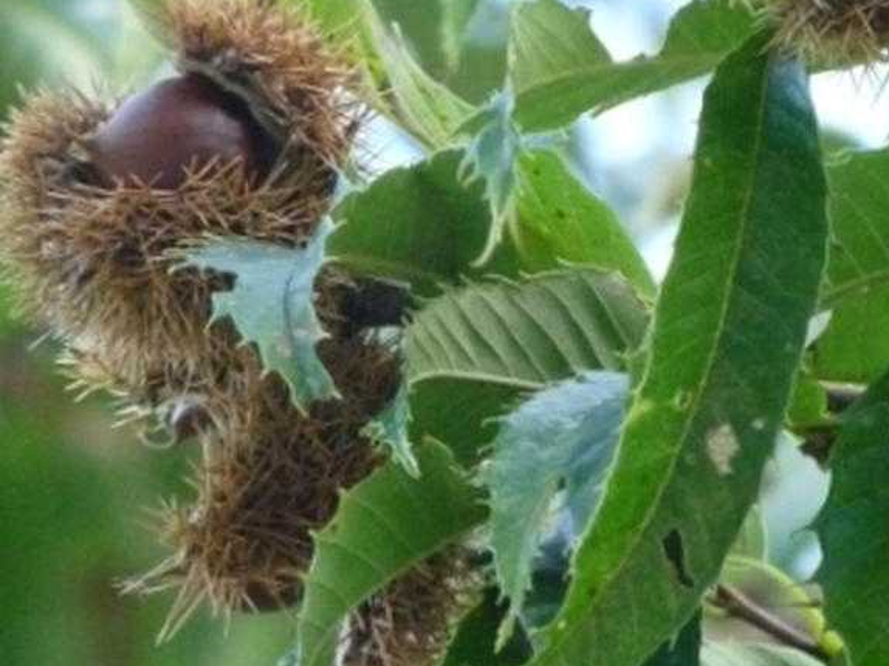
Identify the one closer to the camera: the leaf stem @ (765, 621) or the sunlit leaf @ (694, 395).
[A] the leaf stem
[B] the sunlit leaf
B
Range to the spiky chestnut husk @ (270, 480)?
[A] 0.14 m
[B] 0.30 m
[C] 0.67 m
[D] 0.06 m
C
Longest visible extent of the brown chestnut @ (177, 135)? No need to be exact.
0.03 m
